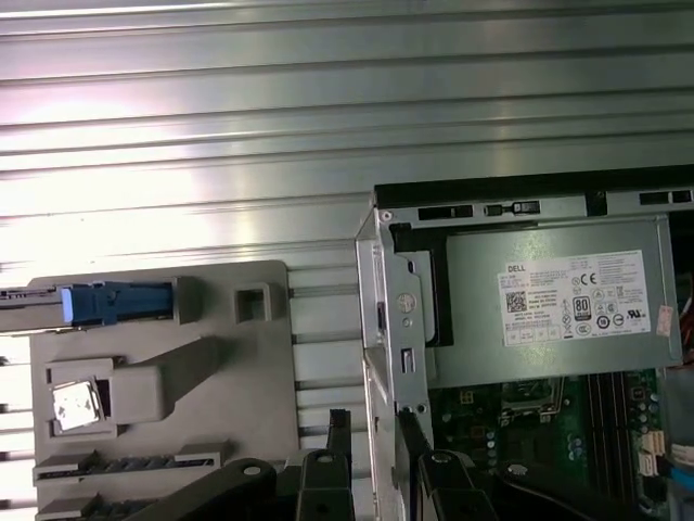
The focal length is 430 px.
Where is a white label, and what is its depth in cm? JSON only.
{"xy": [581, 297], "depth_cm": 21.8}
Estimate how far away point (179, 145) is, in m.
0.373
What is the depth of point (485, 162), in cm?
38.2
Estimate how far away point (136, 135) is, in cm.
37.2
